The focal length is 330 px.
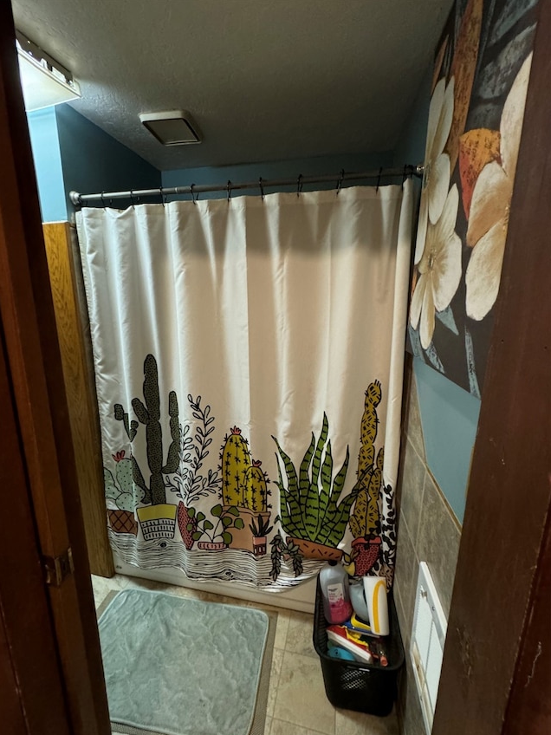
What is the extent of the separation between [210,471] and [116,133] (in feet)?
5.20

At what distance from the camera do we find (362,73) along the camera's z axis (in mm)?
1052

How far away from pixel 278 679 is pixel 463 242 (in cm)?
161

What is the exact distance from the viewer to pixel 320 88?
1138 millimetres

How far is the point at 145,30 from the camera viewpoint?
877 mm

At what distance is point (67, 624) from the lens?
2.03 ft

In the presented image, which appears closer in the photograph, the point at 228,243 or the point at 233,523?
the point at 228,243

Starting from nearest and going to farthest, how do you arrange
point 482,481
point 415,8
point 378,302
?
point 482,481
point 415,8
point 378,302

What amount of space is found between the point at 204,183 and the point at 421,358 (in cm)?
172

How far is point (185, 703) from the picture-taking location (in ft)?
3.92

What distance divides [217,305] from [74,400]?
84cm

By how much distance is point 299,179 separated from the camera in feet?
3.69

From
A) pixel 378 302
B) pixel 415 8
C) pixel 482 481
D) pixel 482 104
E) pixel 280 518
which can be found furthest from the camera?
pixel 280 518

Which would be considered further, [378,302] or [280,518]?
[280,518]

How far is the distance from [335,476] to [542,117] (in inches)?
48.1

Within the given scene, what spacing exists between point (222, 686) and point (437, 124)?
1.94 metres

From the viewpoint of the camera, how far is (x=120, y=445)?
60.5 inches

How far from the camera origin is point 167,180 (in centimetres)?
201

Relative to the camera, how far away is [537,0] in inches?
15.4

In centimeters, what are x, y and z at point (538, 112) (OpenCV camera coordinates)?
(26, -26, 33)

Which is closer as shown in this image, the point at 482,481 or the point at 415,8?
the point at 482,481

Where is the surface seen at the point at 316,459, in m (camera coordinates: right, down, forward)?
(0.17, 0.38, 1.34)

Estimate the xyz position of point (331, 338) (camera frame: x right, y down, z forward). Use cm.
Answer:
(21, -11, 123)
